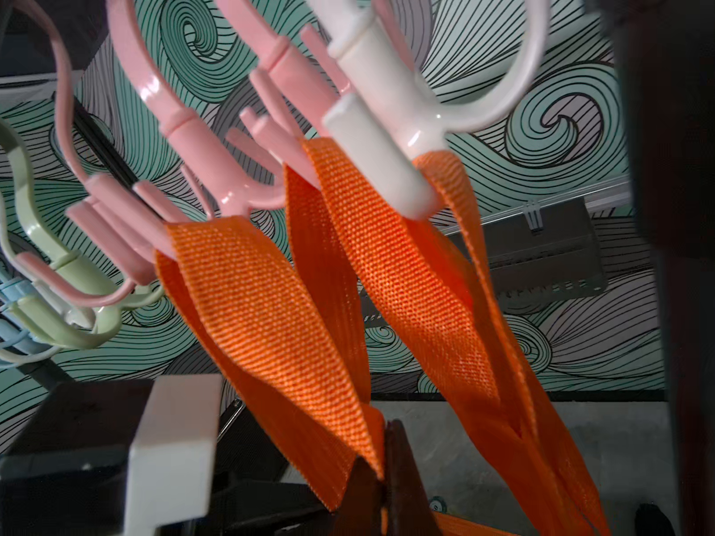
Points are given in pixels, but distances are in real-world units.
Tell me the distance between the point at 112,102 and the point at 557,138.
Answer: 88.5 cm
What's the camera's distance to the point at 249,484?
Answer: 15.3 cm
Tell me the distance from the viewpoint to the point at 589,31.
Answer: 33.0 cm
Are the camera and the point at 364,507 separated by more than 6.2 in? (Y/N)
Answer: N
